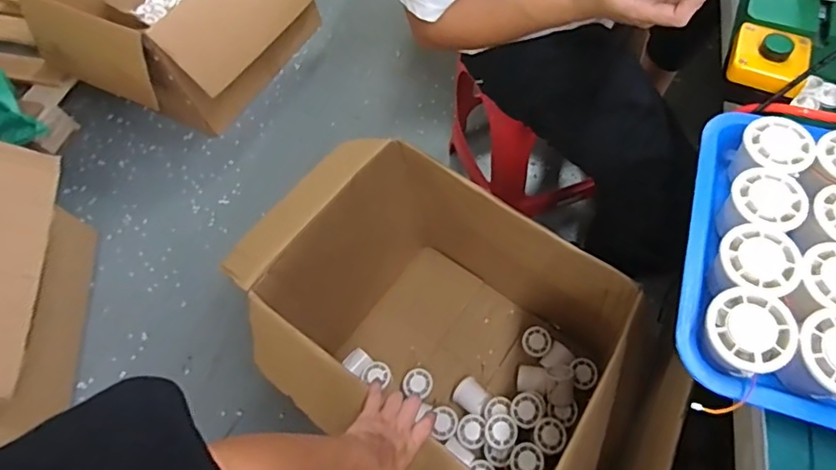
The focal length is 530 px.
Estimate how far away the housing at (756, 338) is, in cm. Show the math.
Edges: (703, 332), (798, 332)
Actual size ≈ 6.8 cm
Size in the image = 798 - 703 = 95 px
Depth = focal length × actual size / size in the image = 530 × 6.8 / 95 = 37.9 cm
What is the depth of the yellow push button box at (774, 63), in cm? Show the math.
Edges: (732, 45), (807, 68)
Actual size ≈ 7.7 cm
Size in the image = √((807 - 732)² + (68 - 45)²) = 78 px
Depth = focal length × actual size / size in the image = 530 × 7.7 / 78 = 52.3 cm
